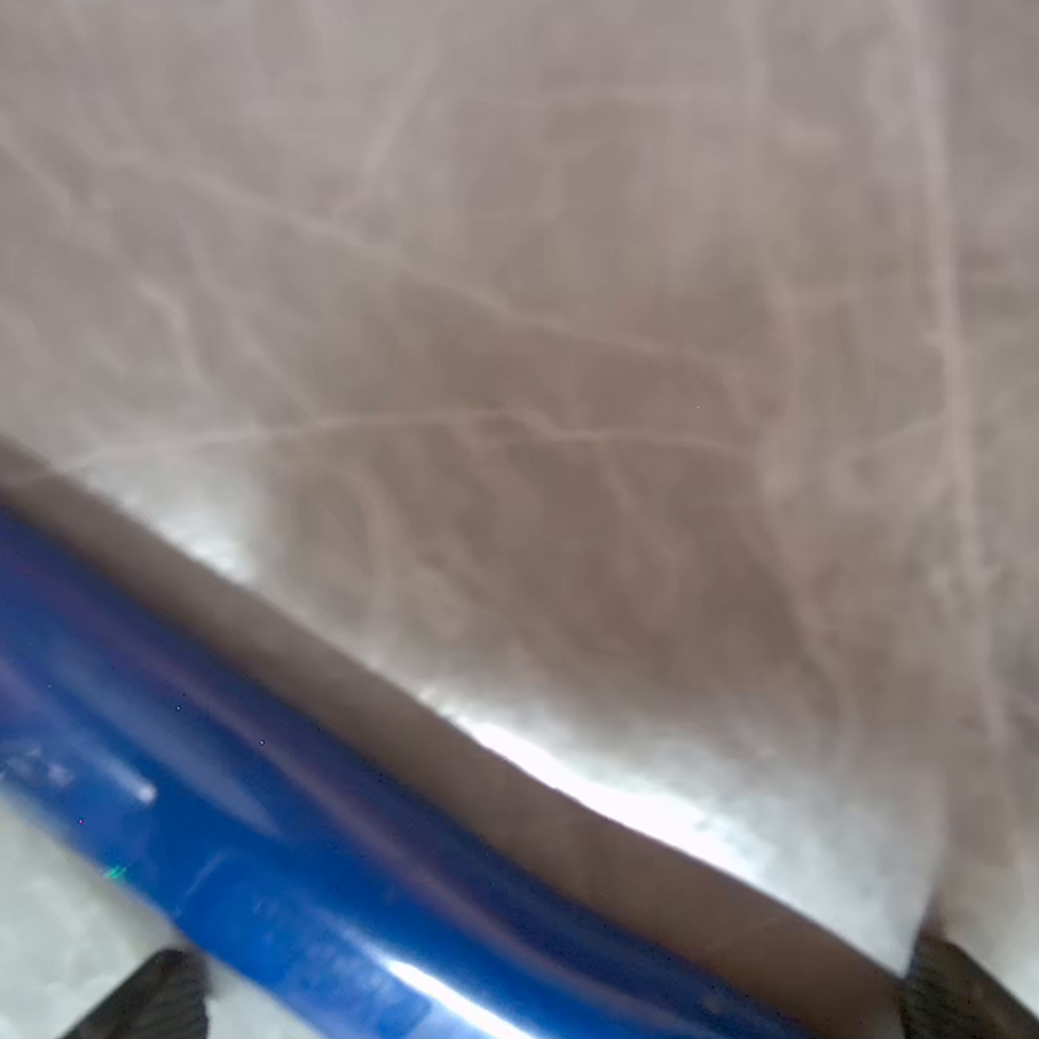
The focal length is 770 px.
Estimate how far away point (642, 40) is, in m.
0.06
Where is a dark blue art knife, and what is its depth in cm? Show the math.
Position in the image: (245, 786)
Endpoints: (225, 963), (361, 759)
Apparent size = √((361 − 225)² + (963 − 759)²) = 245 px
Physical size ≈ 2.5 cm
Distance from the camera = focal length × physical size / apparent size = 770 × 2.5 / 245 = 7.9 cm
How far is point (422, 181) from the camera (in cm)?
6.3
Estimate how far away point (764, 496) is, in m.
0.07
